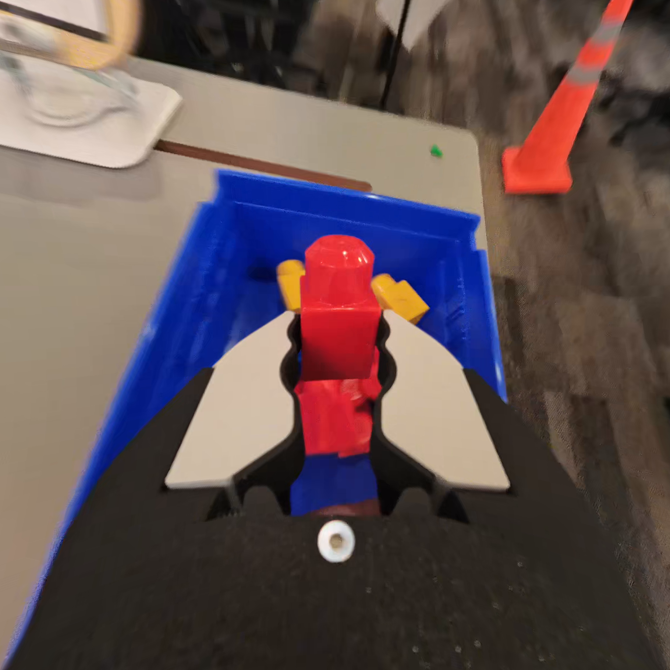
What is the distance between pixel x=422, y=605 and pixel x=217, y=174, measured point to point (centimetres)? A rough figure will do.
26 cm.
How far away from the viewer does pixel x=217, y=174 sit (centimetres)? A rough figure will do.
23 cm.
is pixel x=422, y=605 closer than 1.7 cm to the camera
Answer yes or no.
No.
